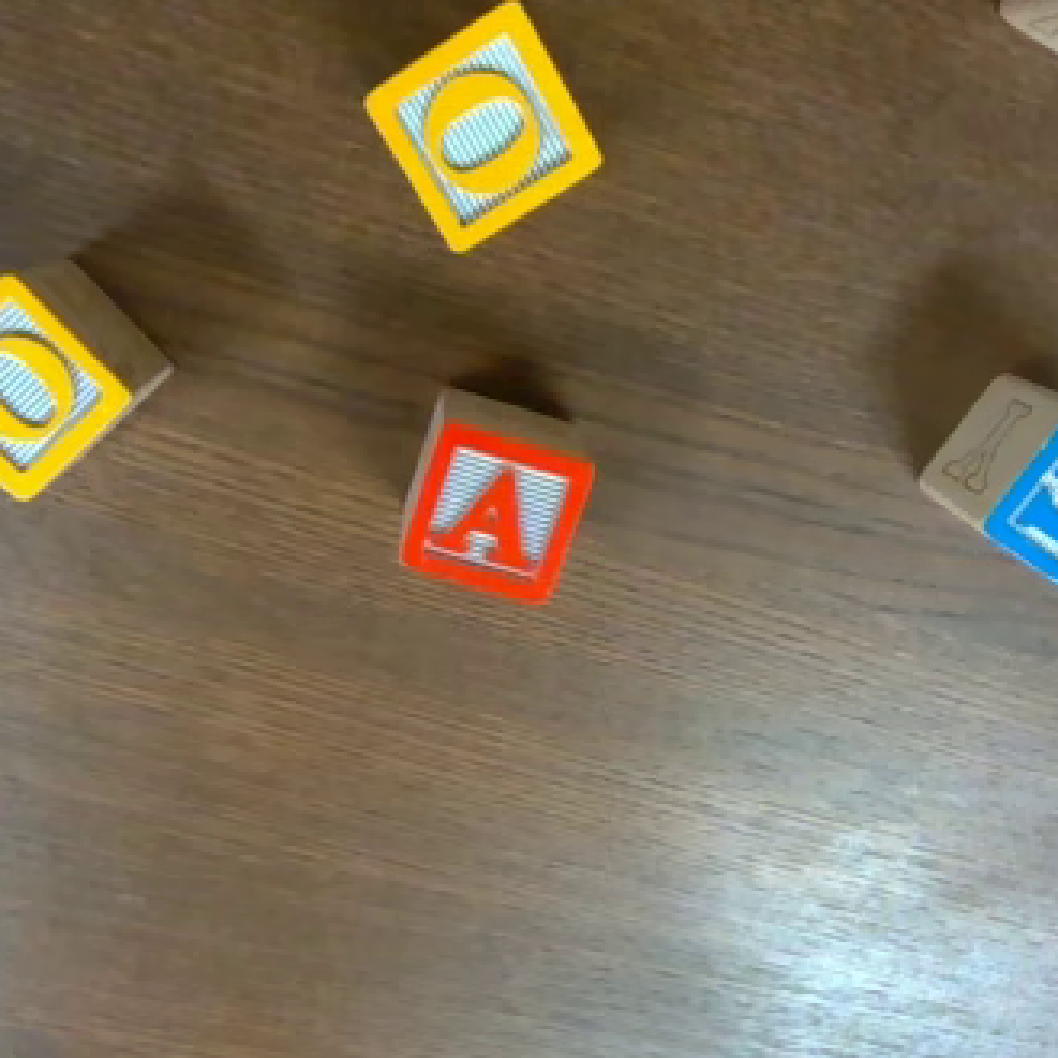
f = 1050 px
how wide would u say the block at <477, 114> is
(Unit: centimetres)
About 3.0 centimetres.
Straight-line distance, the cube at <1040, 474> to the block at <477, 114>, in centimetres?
About 12.4 centimetres.
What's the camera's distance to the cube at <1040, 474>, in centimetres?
About 19.8 centimetres.
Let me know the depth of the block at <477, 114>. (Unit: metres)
About 0.173 metres.
